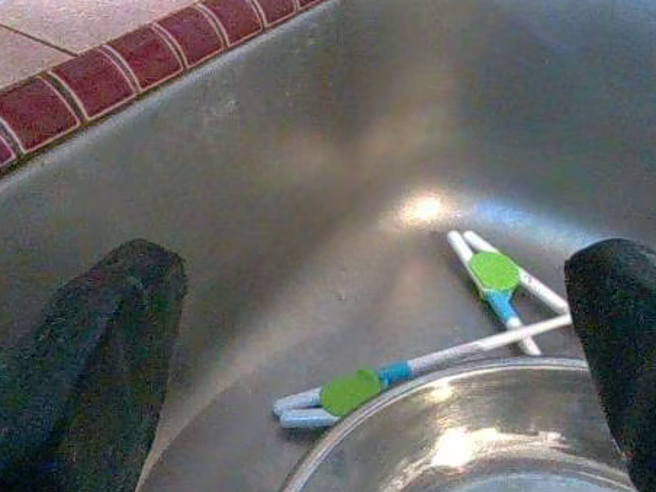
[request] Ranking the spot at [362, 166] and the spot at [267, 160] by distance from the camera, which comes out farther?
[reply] The spot at [362, 166]
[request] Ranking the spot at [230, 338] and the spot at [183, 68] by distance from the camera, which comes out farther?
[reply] The spot at [230, 338]
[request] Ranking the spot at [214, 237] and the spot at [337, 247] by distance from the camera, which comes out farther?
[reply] The spot at [337, 247]
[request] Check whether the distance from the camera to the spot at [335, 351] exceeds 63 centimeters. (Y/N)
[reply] N
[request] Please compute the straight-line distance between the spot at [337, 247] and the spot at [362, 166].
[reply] 4.1 centimeters
